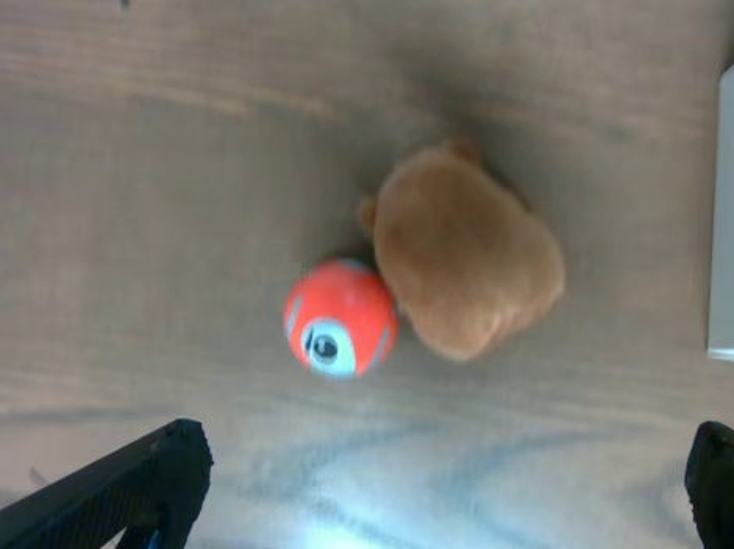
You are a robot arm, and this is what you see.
### If the wrist rolled 180 degrees so the camera is upside down, would the orange ball show up to the left or right of the brown plush toy?
A) left
B) right
B

### Were the orange ball moved across to the gripper's other side, would it appear right of the gripper in the image?
A) yes
B) no
A

